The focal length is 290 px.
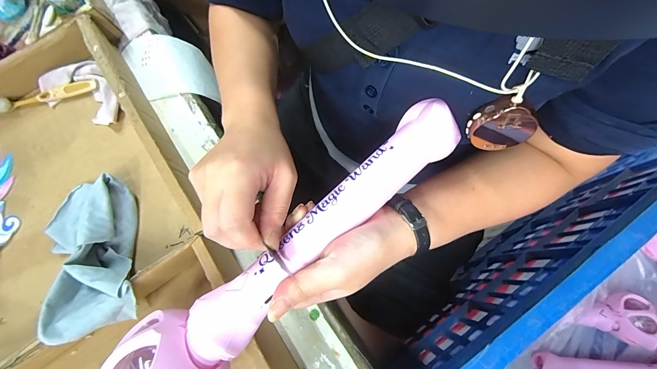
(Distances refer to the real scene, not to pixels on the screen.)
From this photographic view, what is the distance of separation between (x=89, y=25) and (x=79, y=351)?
15.31 inches

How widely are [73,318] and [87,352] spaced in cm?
6.8

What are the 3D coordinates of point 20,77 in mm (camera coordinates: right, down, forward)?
(-408, -141, 389)

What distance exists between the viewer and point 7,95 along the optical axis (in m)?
0.394

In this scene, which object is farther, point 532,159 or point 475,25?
point 532,159

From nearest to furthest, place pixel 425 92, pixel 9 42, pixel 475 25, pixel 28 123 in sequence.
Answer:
1. pixel 475 25
2. pixel 425 92
3. pixel 28 123
4. pixel 9 42

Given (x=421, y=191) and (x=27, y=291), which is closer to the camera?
(x=421, y=191)

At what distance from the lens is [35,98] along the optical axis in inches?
15.75

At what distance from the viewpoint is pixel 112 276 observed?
28.2 centimetres

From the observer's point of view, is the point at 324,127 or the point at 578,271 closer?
the point at 578,271

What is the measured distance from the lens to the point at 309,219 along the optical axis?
0.758 ft

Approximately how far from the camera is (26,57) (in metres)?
0.376

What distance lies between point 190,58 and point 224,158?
0.310 m

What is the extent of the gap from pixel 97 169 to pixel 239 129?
0.830 ft

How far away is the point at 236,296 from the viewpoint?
0.727 ft

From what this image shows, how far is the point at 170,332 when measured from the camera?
215 mm

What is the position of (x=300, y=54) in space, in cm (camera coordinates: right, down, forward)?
(-5.1, -23.5, 53.3)

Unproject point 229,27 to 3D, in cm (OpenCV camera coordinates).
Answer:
(-10.6, -16.8, 31.4)

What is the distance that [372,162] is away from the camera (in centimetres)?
23.5

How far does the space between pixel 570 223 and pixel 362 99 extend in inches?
16.57

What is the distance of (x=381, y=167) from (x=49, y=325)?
13.16 inches

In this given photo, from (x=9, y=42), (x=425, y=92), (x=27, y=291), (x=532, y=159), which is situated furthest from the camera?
(x=9, y=42)

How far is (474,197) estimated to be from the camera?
0.828 ft
